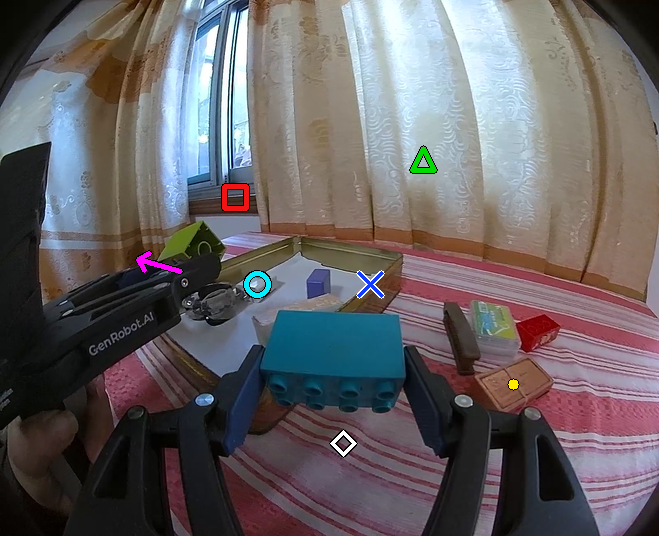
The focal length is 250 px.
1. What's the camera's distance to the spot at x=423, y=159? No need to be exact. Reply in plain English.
Relative to the camera, the spot at x=423, y=159 sits at a depth of 0.46 m.
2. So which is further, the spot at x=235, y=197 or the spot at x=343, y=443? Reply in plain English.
Measured from the camera, the farther of the spot at x=235, y=197 and the spot at x=343, y=443 is the spot at x=235, y=197.
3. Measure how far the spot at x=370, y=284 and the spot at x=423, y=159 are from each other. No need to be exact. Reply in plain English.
A straight line from the spot at x=370, y=284 to the spot at x=423, y=159 would be 0.37 m long.
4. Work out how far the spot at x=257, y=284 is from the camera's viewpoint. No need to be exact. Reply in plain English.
From the lens, the spot at x=257, y=284 is about 0.31 m away.
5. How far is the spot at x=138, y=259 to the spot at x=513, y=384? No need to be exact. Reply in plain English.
In the real scene, the spot at x=138, y=259 and the spot at x=513, y=384 are separated by 1.35 m, point to point.
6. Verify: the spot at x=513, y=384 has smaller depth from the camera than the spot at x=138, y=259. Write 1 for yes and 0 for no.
1
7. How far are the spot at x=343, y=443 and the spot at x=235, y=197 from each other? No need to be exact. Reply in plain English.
Measured in 3D, the distance from the spot at x=343, y=443 to the spot at x=235, y=197 is 0.83 m.
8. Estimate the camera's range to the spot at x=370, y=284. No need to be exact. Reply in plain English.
The camera sees the spot at x=370, y=284 at a depth of 0.25 m.
